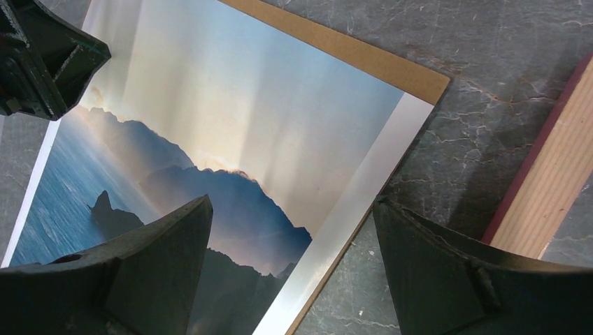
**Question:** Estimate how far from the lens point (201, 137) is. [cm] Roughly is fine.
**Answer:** Roughly 21 centimetres.

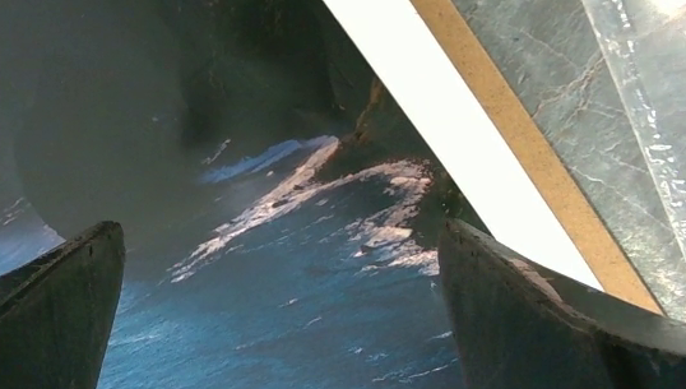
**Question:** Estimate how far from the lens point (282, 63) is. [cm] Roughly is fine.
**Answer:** Roughly 14 centimetres.

